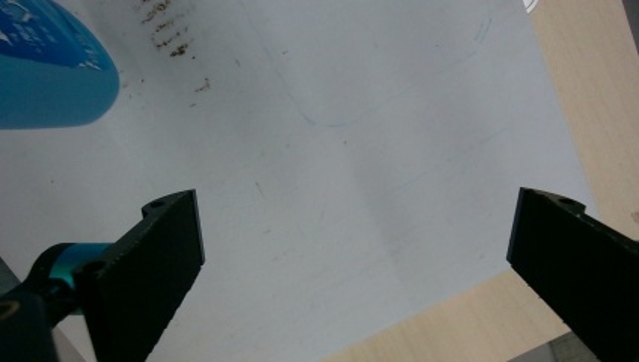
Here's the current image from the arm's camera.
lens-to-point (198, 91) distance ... 27 centimetres
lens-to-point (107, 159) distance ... 28 centimetres
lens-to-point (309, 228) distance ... 30 centimetres
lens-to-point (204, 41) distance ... 26 centimetres
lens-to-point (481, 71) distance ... 28 centimetres
